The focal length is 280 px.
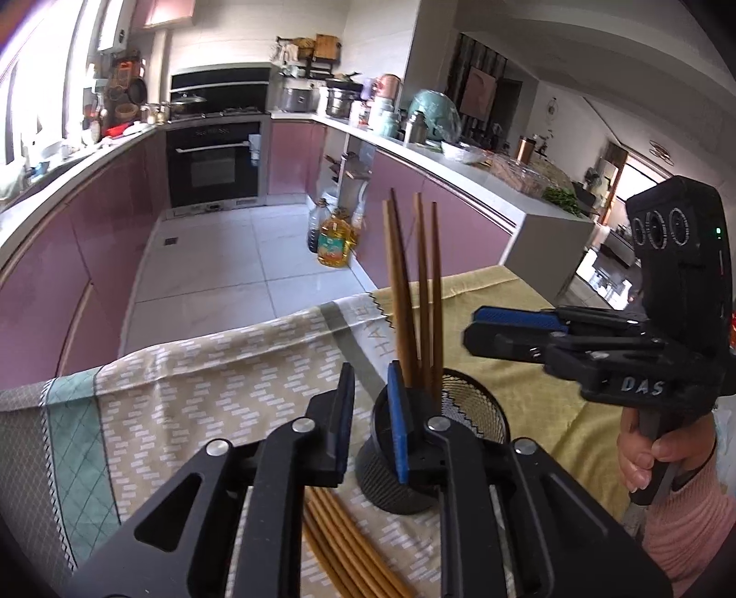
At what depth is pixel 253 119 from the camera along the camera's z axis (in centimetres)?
165.8

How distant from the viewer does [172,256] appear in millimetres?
1484

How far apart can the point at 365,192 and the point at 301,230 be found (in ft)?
2.49

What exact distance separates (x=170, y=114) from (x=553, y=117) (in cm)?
521.4

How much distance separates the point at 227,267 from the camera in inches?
59.09

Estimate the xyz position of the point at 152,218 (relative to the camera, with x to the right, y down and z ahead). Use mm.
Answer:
(-1576, -579, 1544)

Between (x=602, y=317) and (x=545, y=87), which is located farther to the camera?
(x=545, y=87)

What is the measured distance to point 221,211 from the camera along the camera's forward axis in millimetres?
2013

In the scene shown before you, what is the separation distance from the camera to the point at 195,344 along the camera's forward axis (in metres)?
0.24

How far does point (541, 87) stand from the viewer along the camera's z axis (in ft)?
9.47

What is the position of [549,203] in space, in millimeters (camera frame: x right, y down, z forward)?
(634, -334, 815)

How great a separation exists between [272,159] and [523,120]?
3812mm

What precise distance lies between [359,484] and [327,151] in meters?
2.02

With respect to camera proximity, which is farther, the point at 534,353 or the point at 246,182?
the point at 246,182

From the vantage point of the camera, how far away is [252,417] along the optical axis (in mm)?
219

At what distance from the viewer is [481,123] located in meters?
3.07

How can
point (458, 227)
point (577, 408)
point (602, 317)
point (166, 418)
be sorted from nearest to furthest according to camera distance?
1. point (602, 317)
2. point (166, 418)
3. point (577, 408)
4. point (458, 227)

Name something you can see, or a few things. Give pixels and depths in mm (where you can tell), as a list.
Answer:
- black mesh cup (389, 483)
- table cloth (193, 396): 213 mm
